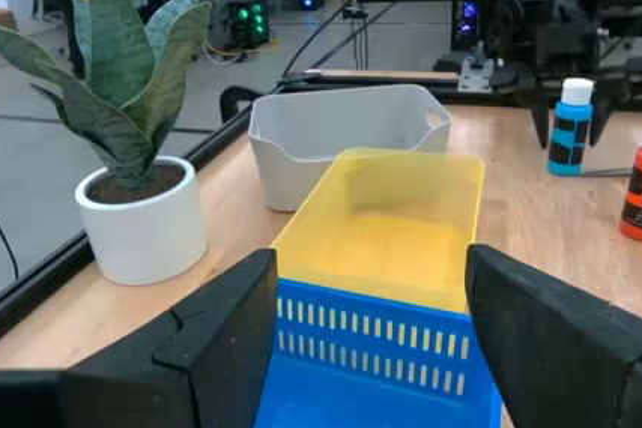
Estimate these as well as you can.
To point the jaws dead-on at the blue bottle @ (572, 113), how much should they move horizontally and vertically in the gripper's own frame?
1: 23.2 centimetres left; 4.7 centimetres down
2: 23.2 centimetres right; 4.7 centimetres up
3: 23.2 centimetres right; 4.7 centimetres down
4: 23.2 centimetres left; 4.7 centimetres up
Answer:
3
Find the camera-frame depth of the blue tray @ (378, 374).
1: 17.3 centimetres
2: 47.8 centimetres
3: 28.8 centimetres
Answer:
3
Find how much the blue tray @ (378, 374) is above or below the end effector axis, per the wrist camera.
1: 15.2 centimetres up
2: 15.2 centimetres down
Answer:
2
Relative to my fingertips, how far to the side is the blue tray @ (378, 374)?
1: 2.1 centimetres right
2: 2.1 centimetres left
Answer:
1
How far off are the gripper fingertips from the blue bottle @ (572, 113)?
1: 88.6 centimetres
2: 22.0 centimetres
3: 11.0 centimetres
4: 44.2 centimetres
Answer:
4
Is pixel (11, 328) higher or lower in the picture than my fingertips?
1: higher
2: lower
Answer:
2
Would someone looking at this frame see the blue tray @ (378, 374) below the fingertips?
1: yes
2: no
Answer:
1
